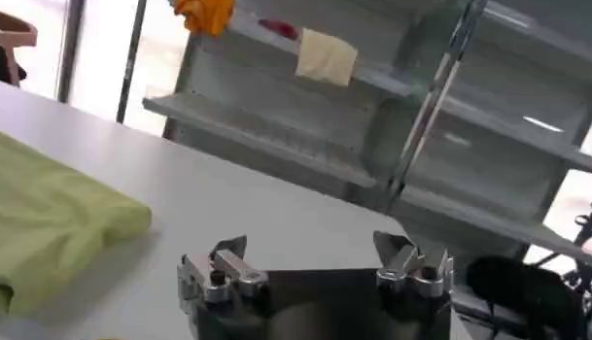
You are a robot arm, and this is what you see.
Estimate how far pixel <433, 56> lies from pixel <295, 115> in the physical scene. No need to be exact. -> Roughly 66 centimeters
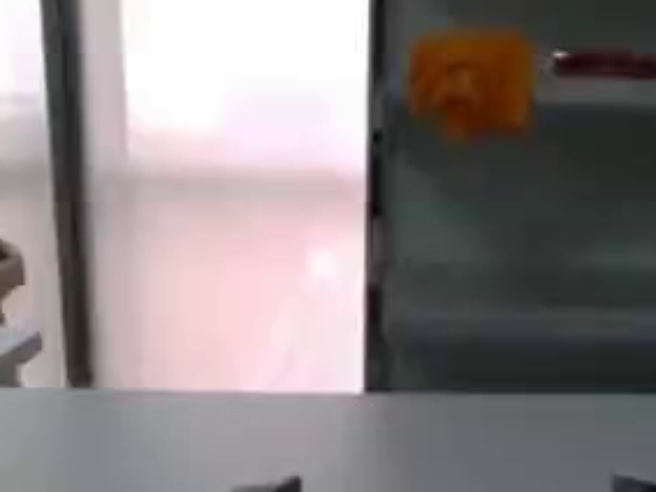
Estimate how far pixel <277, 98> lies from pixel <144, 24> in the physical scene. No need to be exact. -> Roughly 33 centimeters
